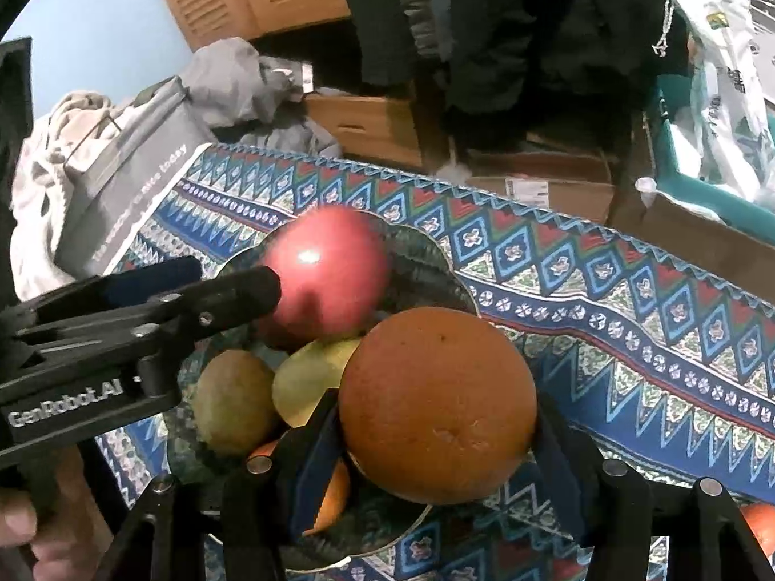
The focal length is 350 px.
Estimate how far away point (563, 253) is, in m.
0.247
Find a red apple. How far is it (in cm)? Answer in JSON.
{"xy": [329, 257], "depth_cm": 16.3}
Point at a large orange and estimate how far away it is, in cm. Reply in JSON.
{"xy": [437, 392], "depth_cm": 8.8}
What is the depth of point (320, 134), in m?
0.799
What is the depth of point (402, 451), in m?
0.087
